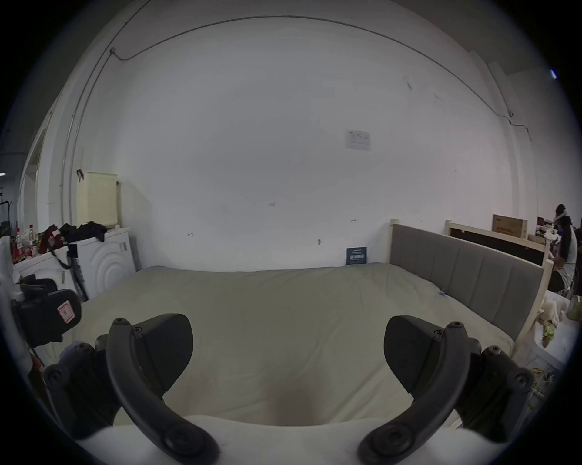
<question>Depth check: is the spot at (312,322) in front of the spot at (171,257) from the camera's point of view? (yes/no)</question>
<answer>Yes</answer>
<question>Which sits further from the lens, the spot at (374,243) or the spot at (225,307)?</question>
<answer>The spot at (374,243)</answer>
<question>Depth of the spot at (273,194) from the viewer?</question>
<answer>118.7cm</answer>
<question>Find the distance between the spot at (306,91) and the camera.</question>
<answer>106.6cm</answer>
